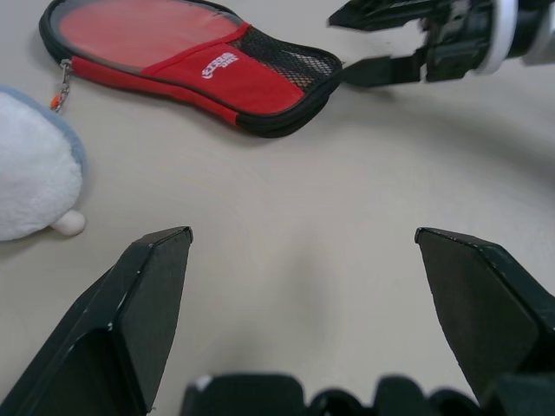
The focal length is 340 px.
Query: How much distance separates the camera from the spot at (310,52)?
Result: roughly 28.5 cm
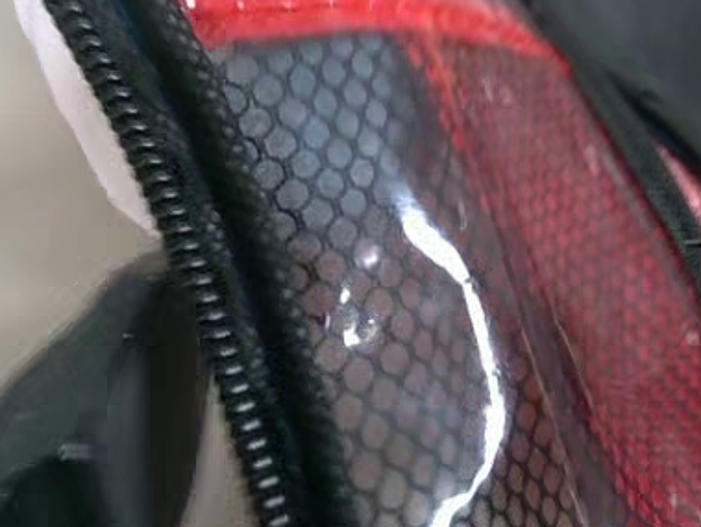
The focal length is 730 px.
Query: How much distance separates the camera from the spot at (688,61)?
Result: roughly 24.2 cm
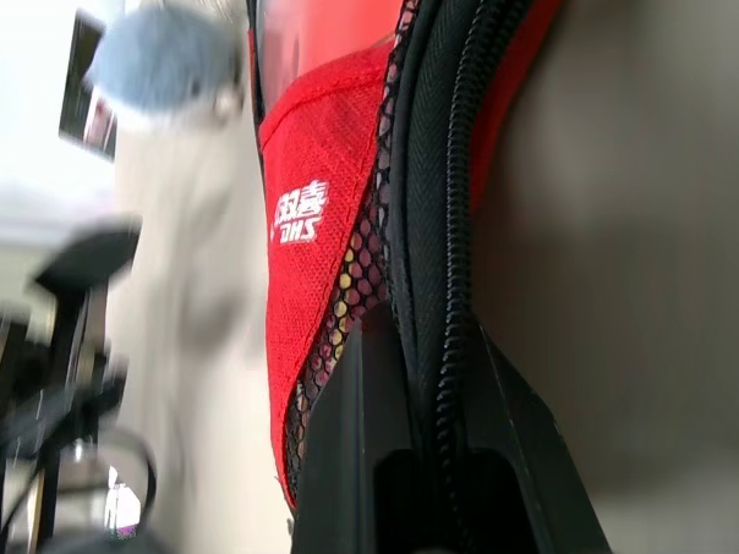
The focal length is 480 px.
Query: How much distance separates the camera from the spot at (426,246)?
Result: roughly 7.1 cm
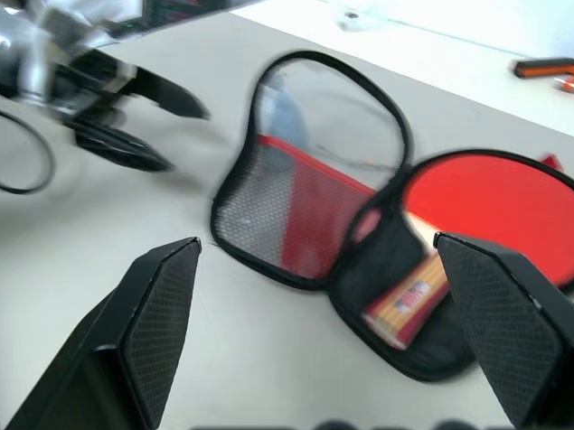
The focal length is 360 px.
Query: How much distance separates the camera from the spot at (345,283)?
Result: roughly 25.8 cm
